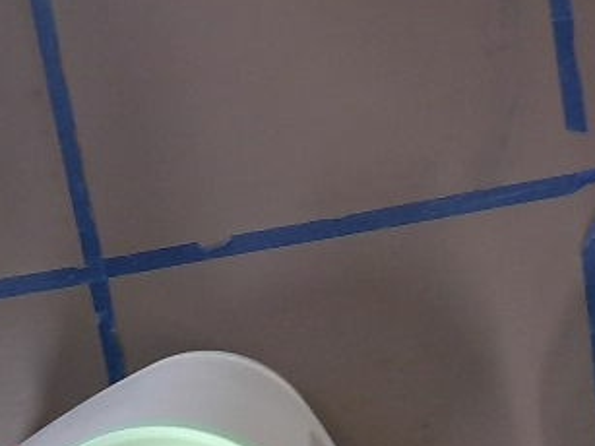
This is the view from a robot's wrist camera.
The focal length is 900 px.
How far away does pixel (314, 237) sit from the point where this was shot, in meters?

Approx. 0.444 m.

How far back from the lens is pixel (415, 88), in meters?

Approx. 0.437 m.

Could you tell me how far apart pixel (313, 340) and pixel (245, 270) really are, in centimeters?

Approx. 4.9 cm.

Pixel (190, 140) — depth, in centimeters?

Approx. 44.1 cm.

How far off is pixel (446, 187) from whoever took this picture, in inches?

Approx. 17.4 in.

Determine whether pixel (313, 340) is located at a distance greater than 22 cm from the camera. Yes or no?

Yes.

